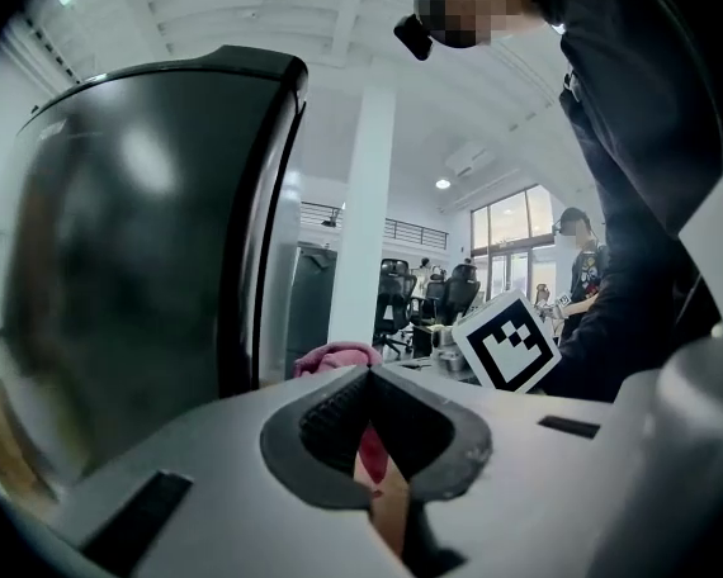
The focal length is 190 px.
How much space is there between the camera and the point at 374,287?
984 mm

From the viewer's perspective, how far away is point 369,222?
0.95 metres

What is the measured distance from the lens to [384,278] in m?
2.11

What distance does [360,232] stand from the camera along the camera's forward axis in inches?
37.18

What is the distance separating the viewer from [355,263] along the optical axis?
949 millimetres

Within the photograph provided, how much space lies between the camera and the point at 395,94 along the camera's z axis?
37.60 inches

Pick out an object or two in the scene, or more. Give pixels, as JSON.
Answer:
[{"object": "cloth", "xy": [335, 358]}]

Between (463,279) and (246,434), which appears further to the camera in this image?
(463,279)

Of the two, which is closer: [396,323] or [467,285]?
[467,285]

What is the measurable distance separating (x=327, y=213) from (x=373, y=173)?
6064 mm

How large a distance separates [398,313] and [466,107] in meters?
2.23

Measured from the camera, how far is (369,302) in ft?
3.22

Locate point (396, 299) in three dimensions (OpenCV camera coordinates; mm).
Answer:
(393, 124, 2143)

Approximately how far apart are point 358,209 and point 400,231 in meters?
6.28

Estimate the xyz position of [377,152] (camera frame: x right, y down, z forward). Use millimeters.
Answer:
(89, -784, 944)

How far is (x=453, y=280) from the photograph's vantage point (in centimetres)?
185.5

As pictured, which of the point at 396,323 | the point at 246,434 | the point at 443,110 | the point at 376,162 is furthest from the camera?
the point at 396,323

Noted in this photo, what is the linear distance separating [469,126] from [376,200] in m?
1.44
